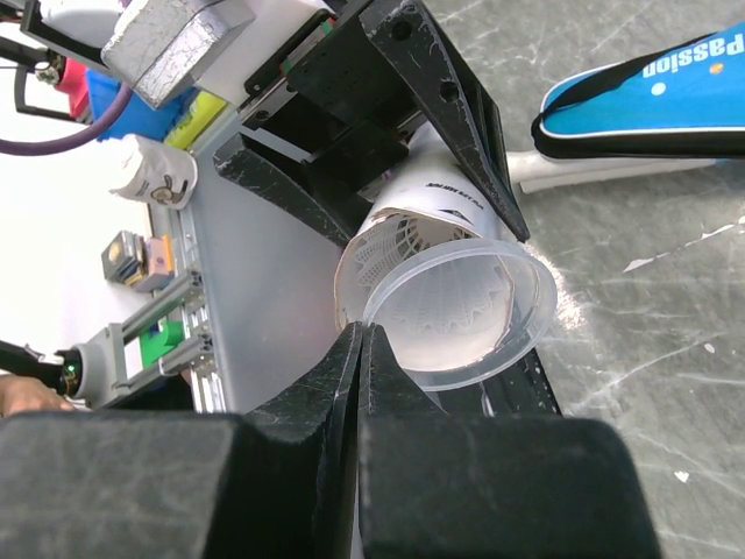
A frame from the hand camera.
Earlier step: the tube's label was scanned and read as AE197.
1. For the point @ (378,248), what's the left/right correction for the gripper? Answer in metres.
right: 0.004 m
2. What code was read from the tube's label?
The label was read as AE197.
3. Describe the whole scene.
Black gripper jaws hold a white tube whose clear lid is tilted at its open end, with another gripper's tips close to it. A blue case with white lettering lies on a grey marbled surface to the right. On the left are a pale tabletop, a metal frame, several small colourful items and part of a person's hand.
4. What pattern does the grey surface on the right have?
Marble-like white veins
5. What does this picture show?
A robot's wrist camera view shows black grippers around a white tube with a clear plastic cap at its open end.
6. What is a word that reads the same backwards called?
A palindrome
